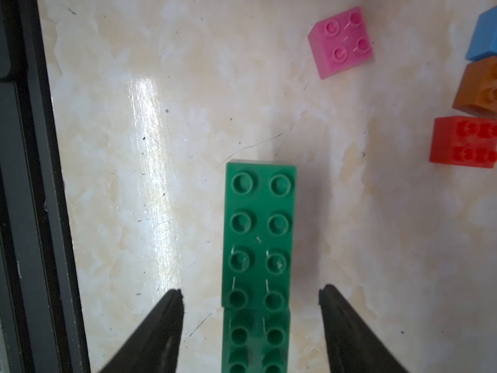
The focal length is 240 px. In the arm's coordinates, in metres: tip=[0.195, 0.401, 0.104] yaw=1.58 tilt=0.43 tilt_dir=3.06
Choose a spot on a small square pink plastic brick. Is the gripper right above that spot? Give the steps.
Small square pink plastic brick: at (340, 41)
Going straight down, the gripper lands at: (253, 287)
Gap right in the picture ~ 0.058 m
Gap up in the picture ~ 0.124 m
Picture right, in the arm's axes = (cos(yaw), sin(yaw)) = (cos(1.58), sin(1.58)) = (-0.009, 1.000)
Picture up, in the arm's axes = (-sin(yaw), cos(yaw)) = (-1.000, -0.009)
Move = gap right * picture right + gap up * picture up = 0.058 * (-0.009, 1.000) + 0.124 * (-1.000, -0.009) = (-0.125, 0.057) m
Target = tip + move = (0.195, 0.401) + (-0.125, 0.057) = (0.070, 0.458) m
Distance to move = sqrt((-0.125)**2 + 0.057**2) = 0.137 m
Lined up (within 0.02 m)? 0.137 >= 0.02, so no
